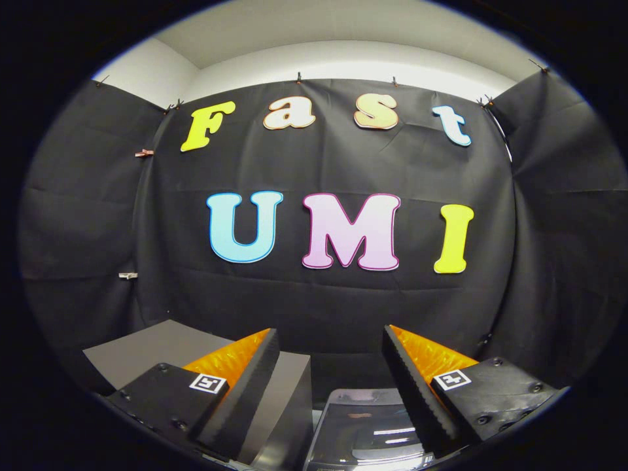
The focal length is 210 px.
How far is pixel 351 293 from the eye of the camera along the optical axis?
2.478 feet

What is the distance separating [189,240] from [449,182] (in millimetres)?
1127

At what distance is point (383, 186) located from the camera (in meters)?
0.729

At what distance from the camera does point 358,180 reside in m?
0.739

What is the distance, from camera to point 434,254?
71.2 cm

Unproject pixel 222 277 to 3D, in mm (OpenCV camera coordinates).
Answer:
(-383, 194, 806)

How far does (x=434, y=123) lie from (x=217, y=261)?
1.154 meters

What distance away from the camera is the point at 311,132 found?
0.748m

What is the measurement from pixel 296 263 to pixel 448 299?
0.648m

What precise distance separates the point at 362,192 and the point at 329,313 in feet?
1.777

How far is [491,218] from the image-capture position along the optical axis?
0.673m

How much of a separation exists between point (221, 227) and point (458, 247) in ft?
3.155

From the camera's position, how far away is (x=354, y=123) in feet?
2.382

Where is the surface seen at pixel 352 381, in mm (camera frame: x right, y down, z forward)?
(161, 790, 745)

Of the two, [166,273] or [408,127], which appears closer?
[408,127]

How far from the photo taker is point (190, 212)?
2.631 ft

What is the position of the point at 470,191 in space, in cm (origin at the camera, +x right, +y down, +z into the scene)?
(64.5, -21.7, 68.5)

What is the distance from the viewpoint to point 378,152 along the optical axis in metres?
0.724

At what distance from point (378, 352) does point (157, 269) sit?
111.6cm

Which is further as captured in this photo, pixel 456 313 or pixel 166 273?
pixel 166 273
